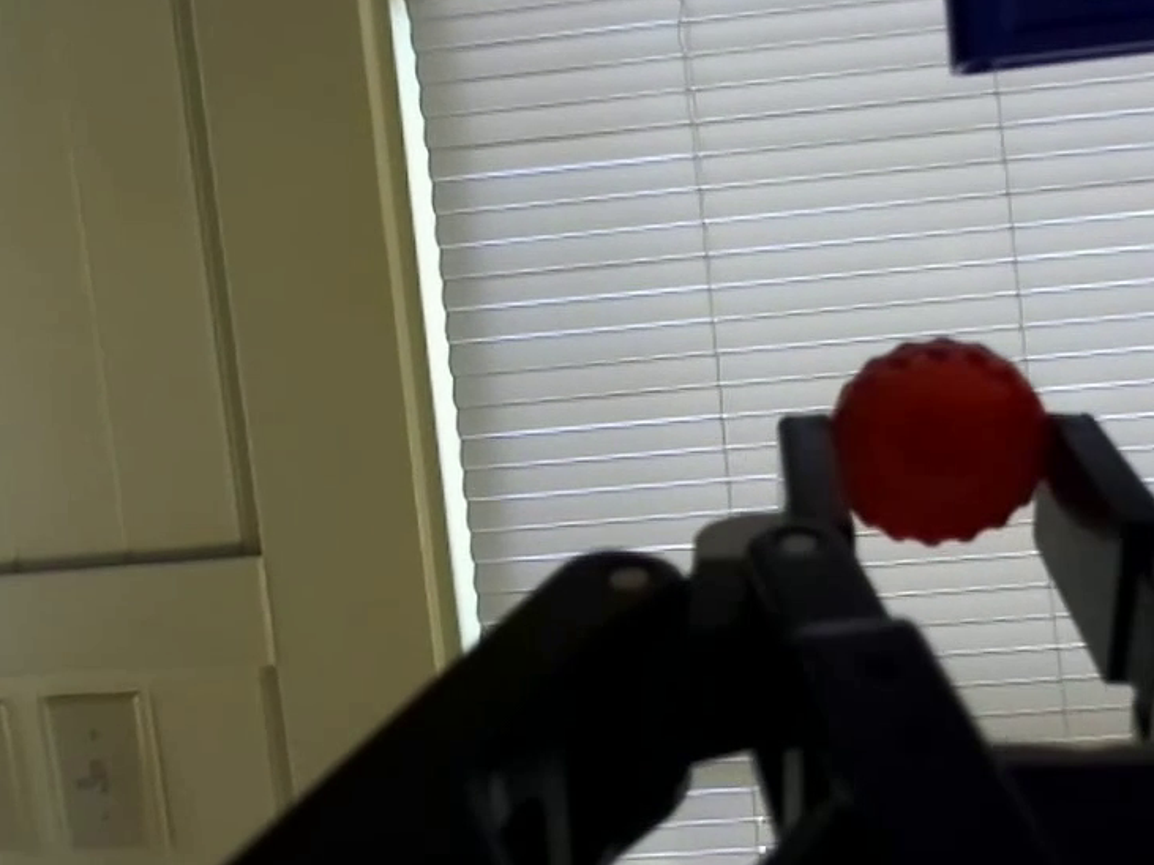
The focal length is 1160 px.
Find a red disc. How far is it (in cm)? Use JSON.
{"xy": [941, 409], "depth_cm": 15.8}
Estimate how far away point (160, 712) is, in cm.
82.8
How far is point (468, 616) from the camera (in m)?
0.810
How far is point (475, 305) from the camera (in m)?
0.791
